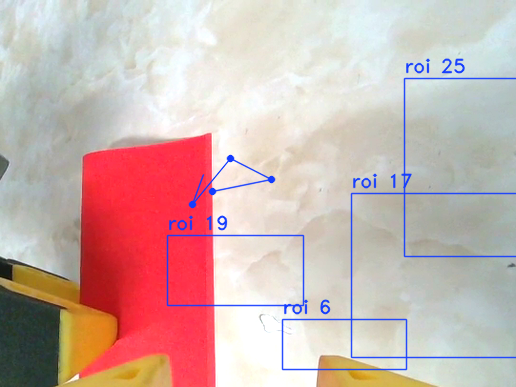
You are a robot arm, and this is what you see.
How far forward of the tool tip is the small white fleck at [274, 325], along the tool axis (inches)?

Approx. 2.2 inches.

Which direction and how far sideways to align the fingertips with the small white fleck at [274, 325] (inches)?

0.5 inches right.

